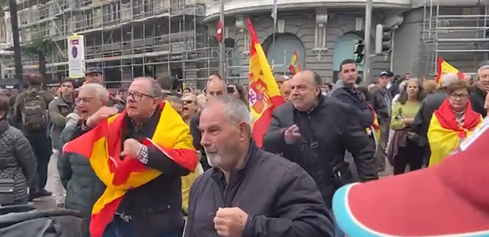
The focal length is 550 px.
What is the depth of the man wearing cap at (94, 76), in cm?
674.6
